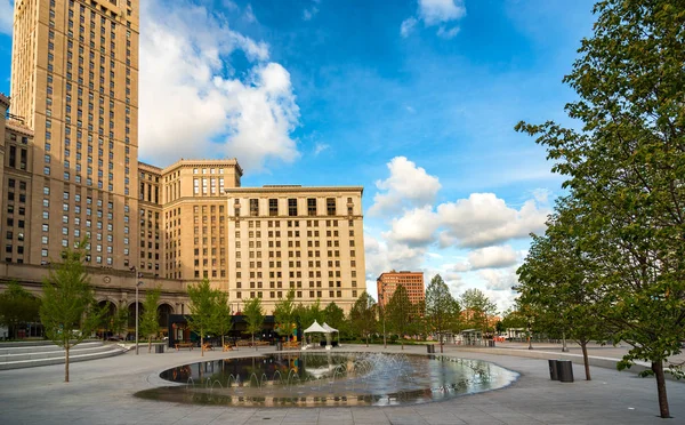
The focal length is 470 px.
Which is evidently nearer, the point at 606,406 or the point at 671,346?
the point at 671,346

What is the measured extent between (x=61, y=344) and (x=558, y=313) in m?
26.8

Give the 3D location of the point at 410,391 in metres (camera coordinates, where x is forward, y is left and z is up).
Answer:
(20.72, -3.01, -7.92)

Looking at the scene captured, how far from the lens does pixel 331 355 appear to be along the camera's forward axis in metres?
49.1

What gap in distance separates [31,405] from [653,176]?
2139 cm

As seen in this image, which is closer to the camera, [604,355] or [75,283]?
[75,283]

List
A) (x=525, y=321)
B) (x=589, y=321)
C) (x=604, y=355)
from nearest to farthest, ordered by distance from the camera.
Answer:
(x=589, y=321)
(x=525, y=321)
(x=604, y=355)

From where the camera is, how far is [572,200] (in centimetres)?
1869

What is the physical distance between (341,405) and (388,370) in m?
14.5

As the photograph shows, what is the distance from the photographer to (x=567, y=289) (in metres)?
12.1

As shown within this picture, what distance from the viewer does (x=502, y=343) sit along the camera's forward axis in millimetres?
78438

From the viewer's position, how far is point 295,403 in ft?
57.9

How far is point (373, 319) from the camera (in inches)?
3142

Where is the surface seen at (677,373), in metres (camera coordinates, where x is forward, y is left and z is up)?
(11.53, -8.27, -3.96)

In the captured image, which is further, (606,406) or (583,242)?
(606,406)

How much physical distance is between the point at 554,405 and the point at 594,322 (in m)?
4.89

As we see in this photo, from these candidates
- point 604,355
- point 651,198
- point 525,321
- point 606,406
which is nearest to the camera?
point 651,198

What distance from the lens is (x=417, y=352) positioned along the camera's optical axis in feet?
167

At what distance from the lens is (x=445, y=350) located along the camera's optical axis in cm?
5259

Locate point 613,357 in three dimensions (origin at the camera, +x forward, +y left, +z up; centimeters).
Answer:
(3391, -1967, -1048)

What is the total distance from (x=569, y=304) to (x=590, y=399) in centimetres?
770

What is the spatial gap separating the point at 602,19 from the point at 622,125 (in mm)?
2674

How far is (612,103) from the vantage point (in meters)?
11.3
